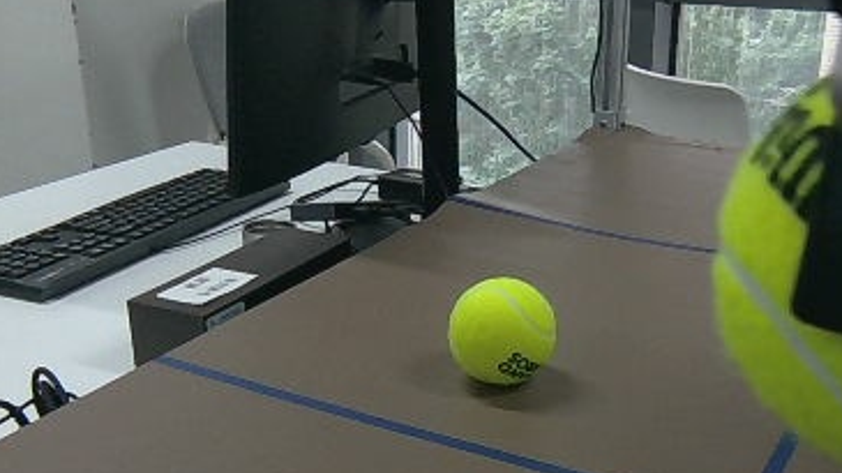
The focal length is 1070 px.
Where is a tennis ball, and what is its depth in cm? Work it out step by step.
Location: (499, 331)
Endpoints: (448, 331), (554, 331)
Size in the image = 554 − 448 = 106 px
Actual size ≈ 6.7 cm
Depth = focal length × actual size ÷ size in the image = 1070 × 6.7 ÷ 106 = 67.6 cm
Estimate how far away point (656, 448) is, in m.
0.618
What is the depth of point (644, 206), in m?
1.047
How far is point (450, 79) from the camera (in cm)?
114.3
